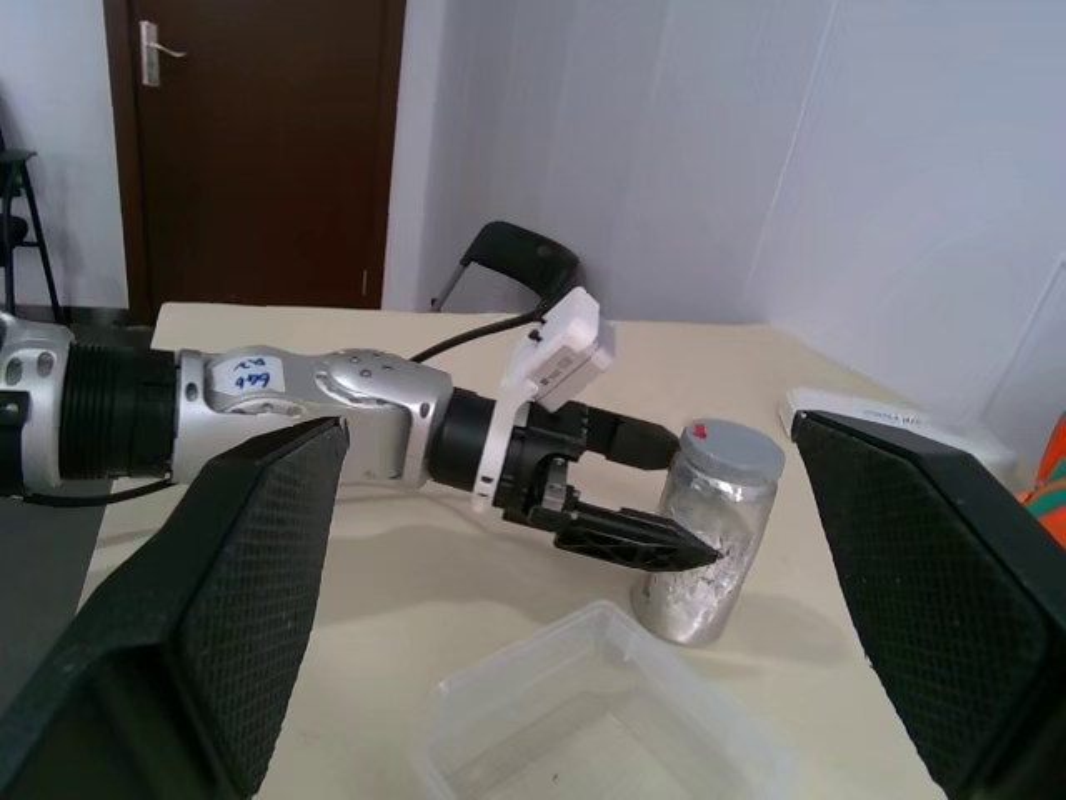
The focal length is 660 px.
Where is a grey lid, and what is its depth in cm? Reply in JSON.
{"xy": [730, 450], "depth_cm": 32.1}
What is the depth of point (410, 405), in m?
0.295
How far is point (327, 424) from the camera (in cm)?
9.9
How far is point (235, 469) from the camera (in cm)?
7.6
